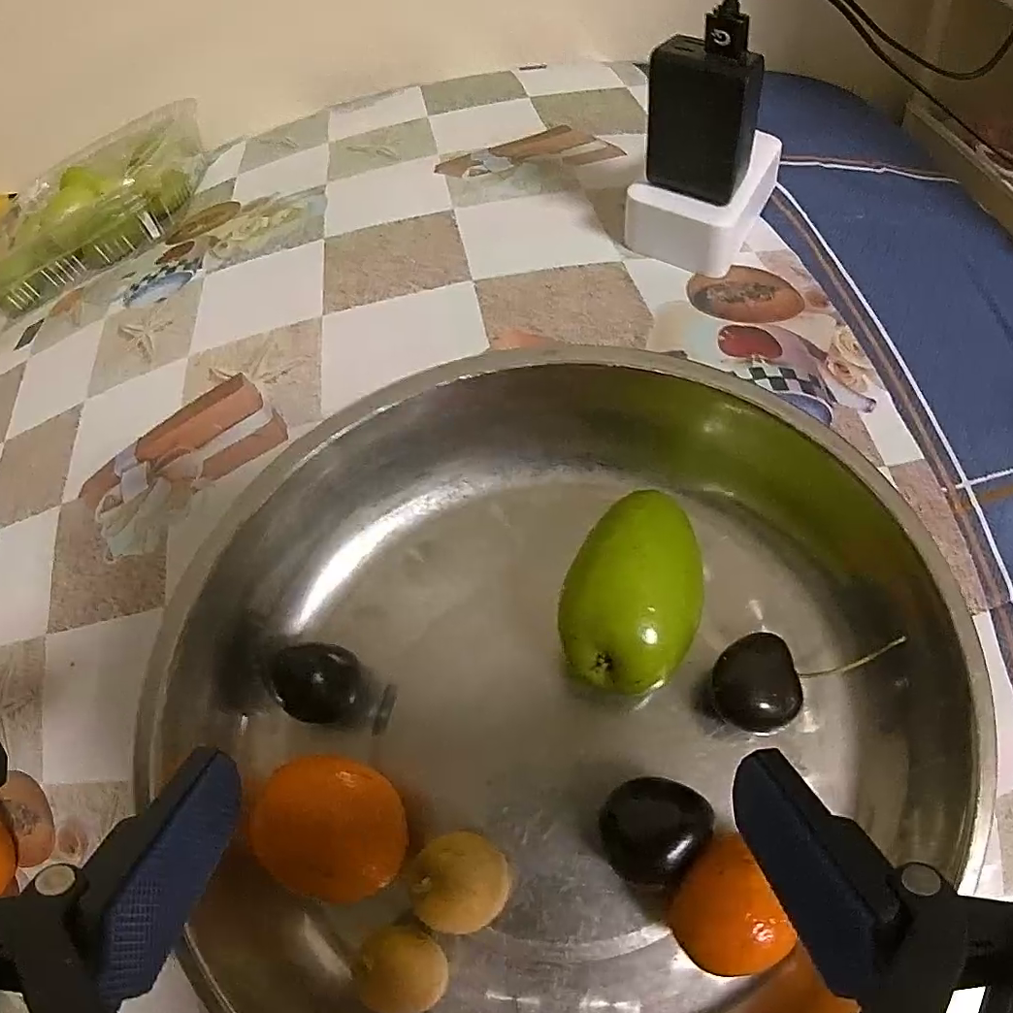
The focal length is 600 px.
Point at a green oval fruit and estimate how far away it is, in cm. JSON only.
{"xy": [632, 593], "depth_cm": 14.0}
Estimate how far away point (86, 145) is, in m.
0.293
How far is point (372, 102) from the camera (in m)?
0.316
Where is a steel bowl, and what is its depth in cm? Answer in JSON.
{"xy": [962, 695], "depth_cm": 12.1}
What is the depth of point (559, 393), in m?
0.176
